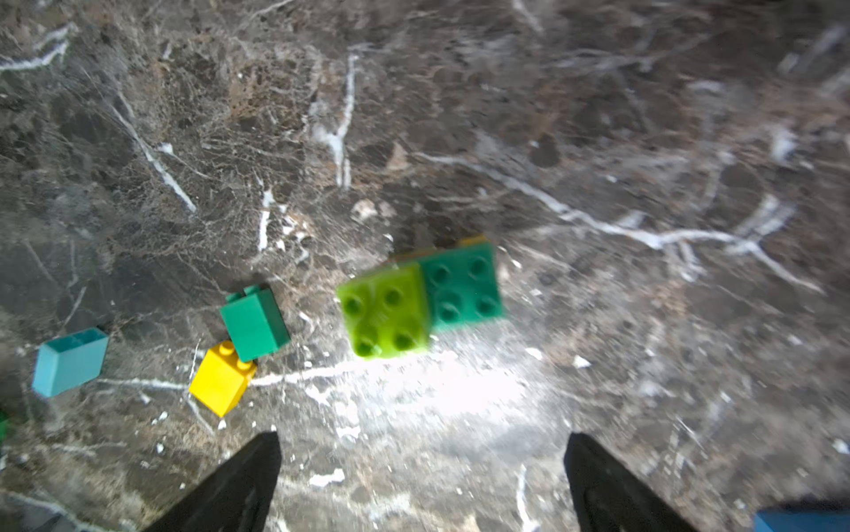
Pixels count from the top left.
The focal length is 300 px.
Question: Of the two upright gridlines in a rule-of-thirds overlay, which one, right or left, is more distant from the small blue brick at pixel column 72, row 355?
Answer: right

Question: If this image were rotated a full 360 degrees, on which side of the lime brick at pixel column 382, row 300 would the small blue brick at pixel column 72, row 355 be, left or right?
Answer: left

